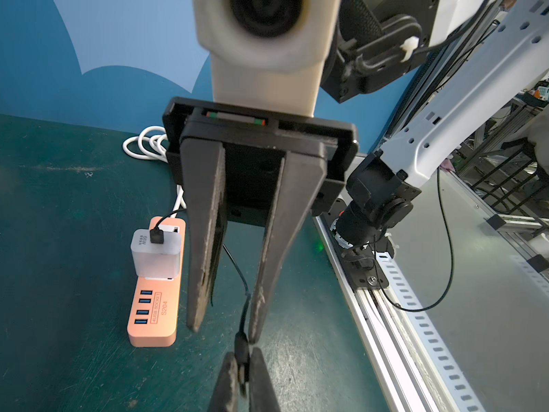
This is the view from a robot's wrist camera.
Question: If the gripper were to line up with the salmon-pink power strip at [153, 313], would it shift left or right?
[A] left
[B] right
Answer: [A] left

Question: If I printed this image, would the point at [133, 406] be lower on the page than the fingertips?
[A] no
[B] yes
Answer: [B] yes

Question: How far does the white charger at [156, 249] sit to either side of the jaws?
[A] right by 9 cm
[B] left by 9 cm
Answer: [B] left by 9 cm

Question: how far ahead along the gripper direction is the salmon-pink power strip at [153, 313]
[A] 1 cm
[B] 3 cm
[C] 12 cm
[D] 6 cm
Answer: [C] 12 cm

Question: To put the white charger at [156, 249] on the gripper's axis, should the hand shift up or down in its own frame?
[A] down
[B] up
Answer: [A] down

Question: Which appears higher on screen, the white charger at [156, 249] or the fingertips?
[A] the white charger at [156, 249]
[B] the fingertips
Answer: [A] the white charger at [156, 249]

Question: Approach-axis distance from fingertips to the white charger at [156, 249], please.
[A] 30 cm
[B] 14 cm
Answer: [B] 14 cm

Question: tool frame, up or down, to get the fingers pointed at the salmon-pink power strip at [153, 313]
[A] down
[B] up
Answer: [A] down

